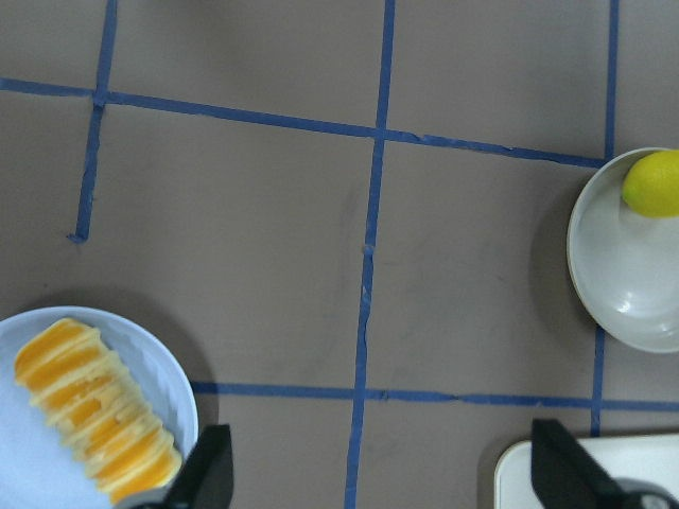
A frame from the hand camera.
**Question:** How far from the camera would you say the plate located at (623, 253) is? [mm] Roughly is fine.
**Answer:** 485

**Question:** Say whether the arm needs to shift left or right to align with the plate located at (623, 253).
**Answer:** right

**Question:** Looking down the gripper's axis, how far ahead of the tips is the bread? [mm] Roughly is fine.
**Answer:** 202

